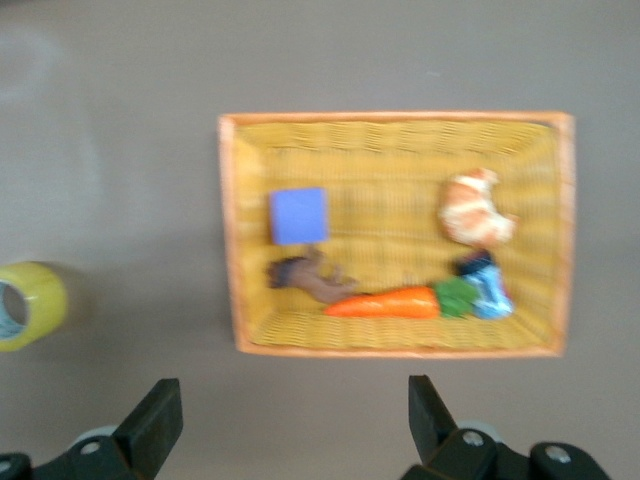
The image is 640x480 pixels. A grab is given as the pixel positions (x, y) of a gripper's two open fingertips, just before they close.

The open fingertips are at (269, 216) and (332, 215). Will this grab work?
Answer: Yes

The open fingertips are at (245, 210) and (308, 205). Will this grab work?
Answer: No

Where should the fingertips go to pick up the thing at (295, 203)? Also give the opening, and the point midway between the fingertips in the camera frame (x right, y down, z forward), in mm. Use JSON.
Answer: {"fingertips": [[267, 216], [334, 214]], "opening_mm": 82, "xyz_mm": [-27, -32, 474]}

